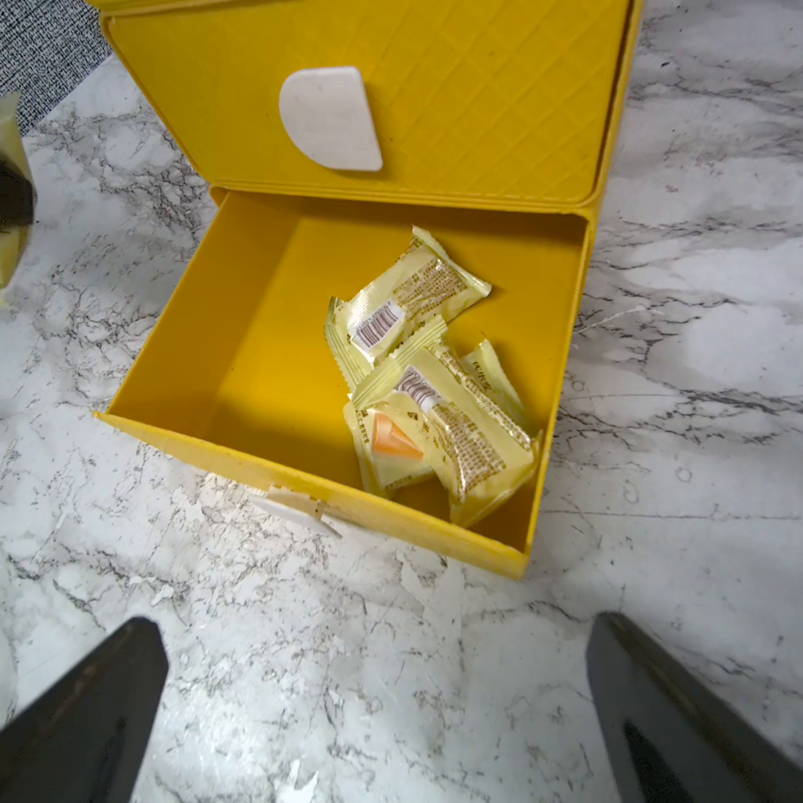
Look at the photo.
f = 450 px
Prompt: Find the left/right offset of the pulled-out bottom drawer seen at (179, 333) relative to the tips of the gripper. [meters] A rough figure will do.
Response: left: 0.10 meters

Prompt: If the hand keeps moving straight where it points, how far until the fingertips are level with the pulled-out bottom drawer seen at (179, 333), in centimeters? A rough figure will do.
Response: approximately 16 centimeters

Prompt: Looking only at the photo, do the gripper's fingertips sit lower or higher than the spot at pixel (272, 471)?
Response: lower

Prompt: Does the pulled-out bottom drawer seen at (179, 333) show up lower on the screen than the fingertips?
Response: no

